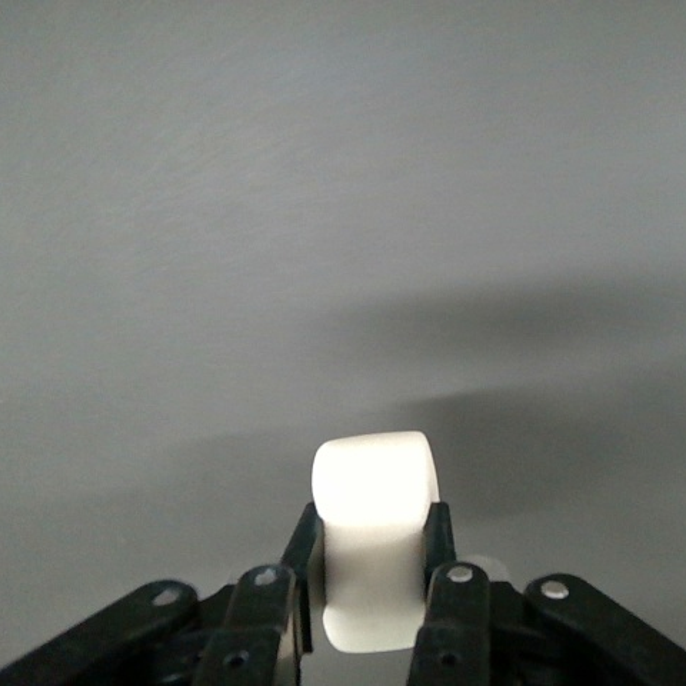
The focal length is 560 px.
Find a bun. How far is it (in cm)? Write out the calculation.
Pixel: (370, 493)
Edge pixels: (370, 435), (389, 650)
Apparent size = sqrt((389 - 370)^2 + (650 - 435)^2) = 216 px
Actual size: about 5.9 cm
Distance from the camera = focal length * actual size / apparent size = 560 * 5.9 / 216 = 15.3 cm
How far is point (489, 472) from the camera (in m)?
0.274
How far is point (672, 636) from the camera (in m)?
0.297
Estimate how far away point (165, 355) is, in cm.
25.7
